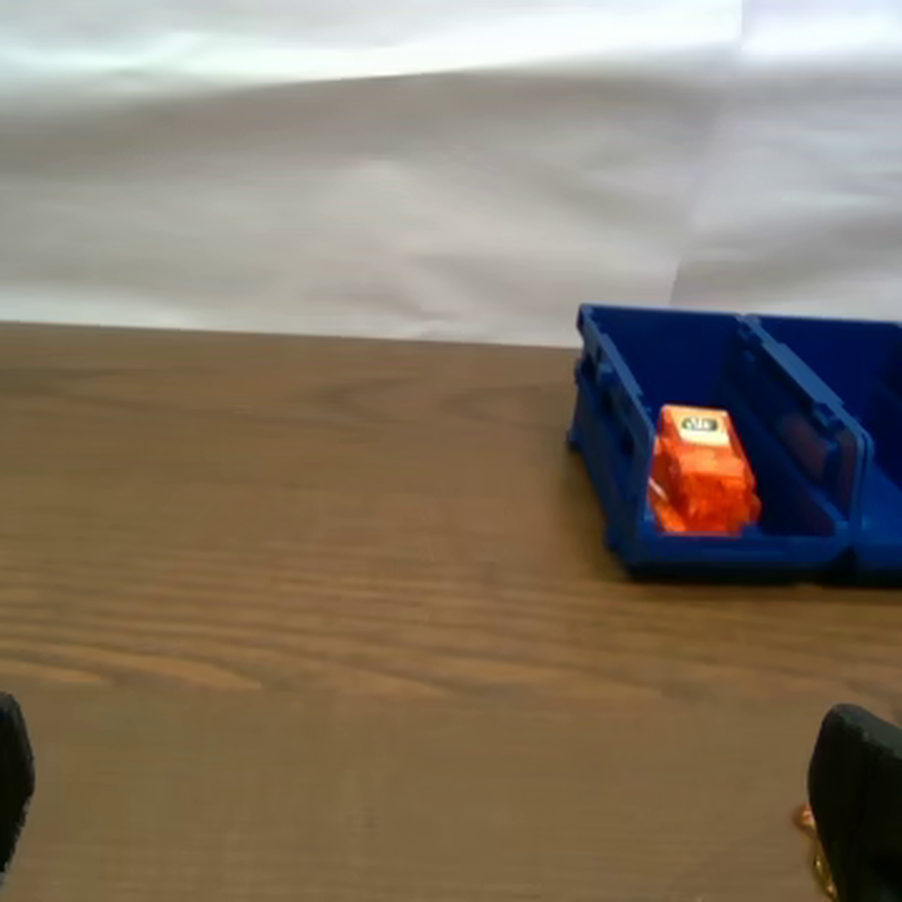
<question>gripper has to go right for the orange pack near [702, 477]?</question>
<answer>yes</answer>
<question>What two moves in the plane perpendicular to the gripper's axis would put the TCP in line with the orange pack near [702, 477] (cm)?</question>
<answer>right: 12.7 centimeters, then down: 11.3 centimeters</answer>
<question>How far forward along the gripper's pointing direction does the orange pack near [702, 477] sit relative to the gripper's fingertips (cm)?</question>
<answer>28.6 centimeters</answer>
